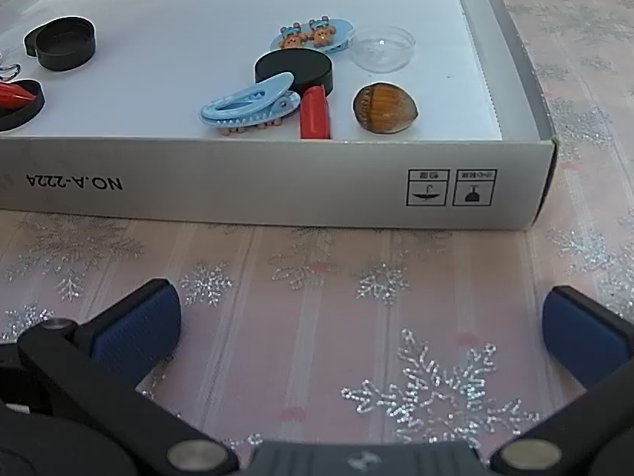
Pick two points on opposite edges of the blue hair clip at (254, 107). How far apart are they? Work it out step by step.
Real size ≈ 3.5 cm
Edge pixels: (210, 126), (294, 91)
Size in the image = √((294 − 210)² + (126 − 91)²) = 91 px
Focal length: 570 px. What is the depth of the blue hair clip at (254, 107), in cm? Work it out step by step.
Depth = focal length × real size / size in the image = 570 × 3.5 / 91 = 21.9 cm
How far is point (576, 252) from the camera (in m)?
0.173
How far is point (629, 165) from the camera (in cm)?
20.8
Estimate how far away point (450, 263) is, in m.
0.171
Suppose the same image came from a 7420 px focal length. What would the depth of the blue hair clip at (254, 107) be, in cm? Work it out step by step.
Depth = focal length × real size / size in the image = 7420 × 3.5 / 91 = 285.4 cm
